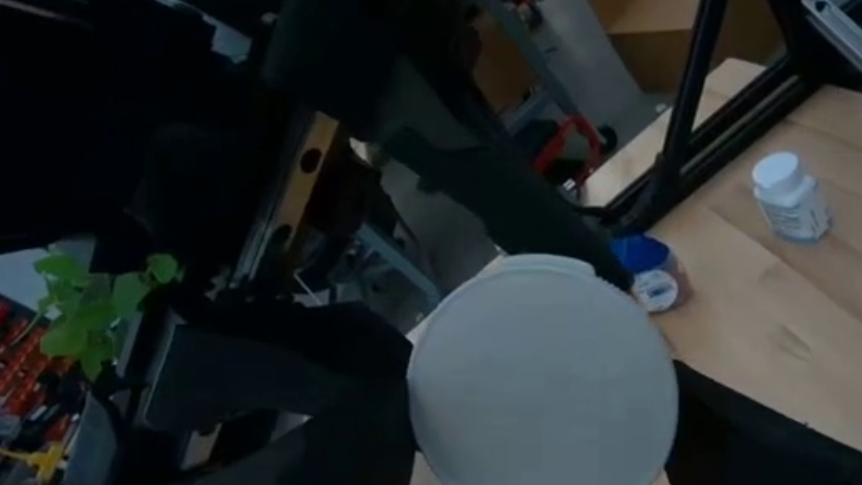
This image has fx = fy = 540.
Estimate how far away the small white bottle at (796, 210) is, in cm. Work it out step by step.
Actual size ≈ 9.5 cm
Endpoints: (768, 155), (812, 242)
Apparent size = √((812 - 768)² + (242 - 155)²) = 97 px
Depth = focal length × actual size / apparent size = 540 × 9.5 / 97 = 52.9 cm
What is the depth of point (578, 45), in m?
3.293
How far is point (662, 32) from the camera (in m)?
2.053
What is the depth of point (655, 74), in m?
2.320
